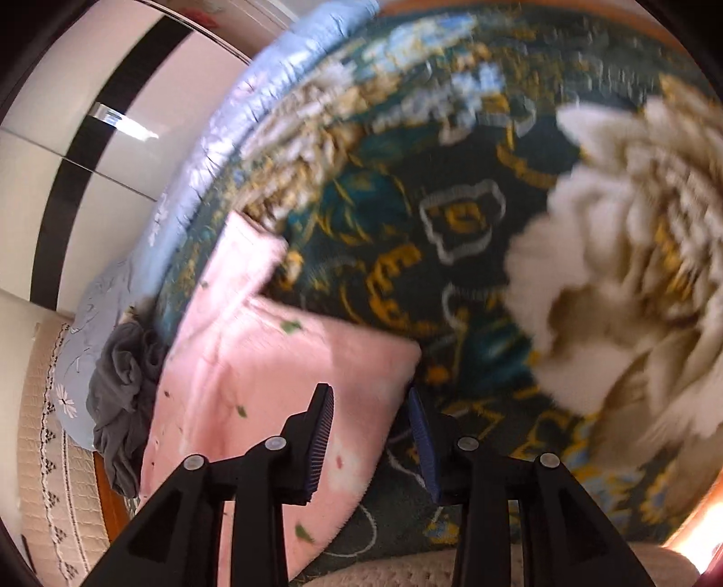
Can you measure the spot at (385, 106) to the spot at (235, 134) (m)? No need to be exact. 0.42 meters
From the camera, how far is the spot at (464, 122) (m)? No need to be exact. 0.16 meters
How far does the spot at (370, 87) lie from the point of view of this shot (m)? No need to be exact. 0.25 meters
Which sits further from the lens, the spot at (385, 106) or the spot at (566, 133)? the spot at (385, 106)
Tell which is farther away: the spot at (235, 134) or the spot at (476, 405). the spot at (235, 134)
What's the depth to the spot at (589, 340) (m)? No need to be exact. 0.10 meters
Roughly how far is the spot at (370, 87) from the spot at (476, 405) in the actual scene (m)? No need to be exact. 0.35 meters
What's the as-the-crow-flies distance from the spot at (566, 133) to the spot at (589, 340) (m)? No need to be exact. 0.13 meters
